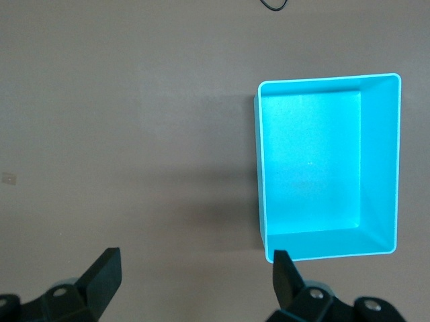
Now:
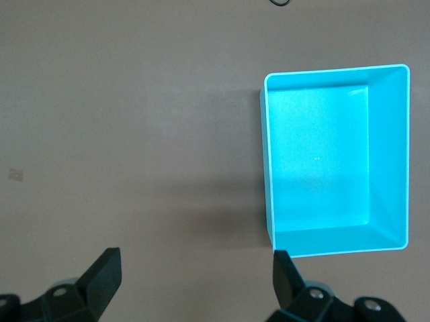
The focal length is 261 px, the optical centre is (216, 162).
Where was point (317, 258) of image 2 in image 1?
[309, 260]
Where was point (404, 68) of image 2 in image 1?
[396, 77]
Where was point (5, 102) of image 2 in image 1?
out of view
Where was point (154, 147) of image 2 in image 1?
[148, 152]
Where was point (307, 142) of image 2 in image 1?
[300, 147]
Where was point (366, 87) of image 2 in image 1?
[359, 93]
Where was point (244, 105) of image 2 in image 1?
[238, 110]
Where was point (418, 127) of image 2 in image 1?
[409, 133]
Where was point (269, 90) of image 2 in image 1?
[263, 96]
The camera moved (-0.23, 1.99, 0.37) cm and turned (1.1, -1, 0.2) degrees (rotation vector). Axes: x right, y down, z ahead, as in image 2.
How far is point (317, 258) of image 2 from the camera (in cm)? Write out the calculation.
Same point in image 1: (309, 260)
Lens distortion: small
With the camera's turn undone = (309, 260) rotated by (-1.1, 1, -0.2) degrees = (315, 266)
Shift in y = 266 − 258 = 8 px, too small to triangulate
Estimated depth ≈ 56.1 cm
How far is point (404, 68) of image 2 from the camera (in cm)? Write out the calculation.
Same point in image 1: (396, 77)
Lens distortion: small
With the camera's turn undone = (396, 77) rotated by (-1.1, 1, -0.2) degrees = (401, 81)
Shift in y = 81 − 68 = 13 px
Pixels from centre = 81 − 162 = -81 px
Depth = (focal length × move down − pixels from centre × move ahead) / shift = (261 × 1.99 − (-81) × 0.37) / 13 = (519.39 − (-29.97)) / 13 = 549.36 / 13 = 42.3 cm
